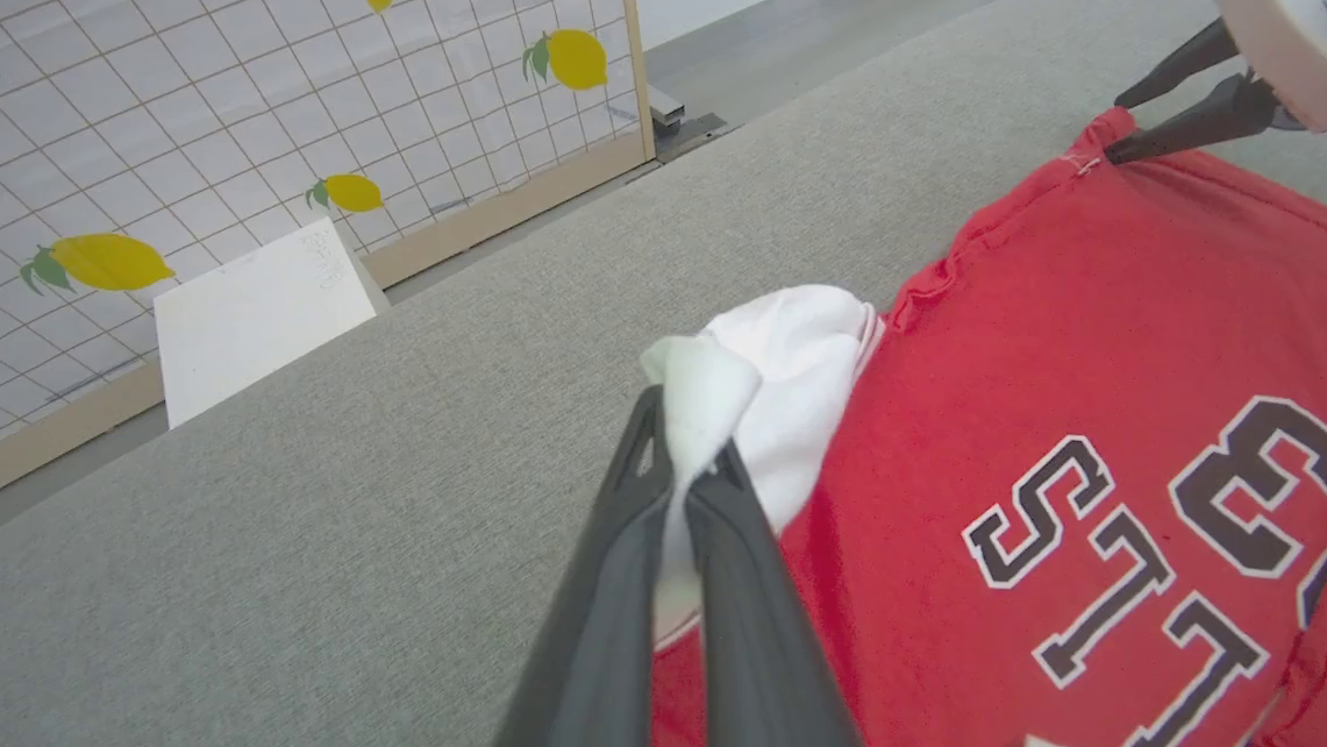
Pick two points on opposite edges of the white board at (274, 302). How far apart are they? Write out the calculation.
True span ≈ 23.3 cm
Edge pixels: (161, 365), (355, 257)
Span in the image = √((355 - 161)² + (365 - 257)²) = 222 px
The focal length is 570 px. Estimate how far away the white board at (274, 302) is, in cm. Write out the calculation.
Distance = focal length × true span / span in the image = 570 × 23.3 / 222 = 59.8 cm
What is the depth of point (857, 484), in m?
0.208
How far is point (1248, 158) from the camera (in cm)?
30.1
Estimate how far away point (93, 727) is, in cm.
18.8
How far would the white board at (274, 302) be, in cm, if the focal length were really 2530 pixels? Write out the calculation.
Distance = focal length × true span / span in the image = 2530 × 23.3 / 222 = 265.5 cm
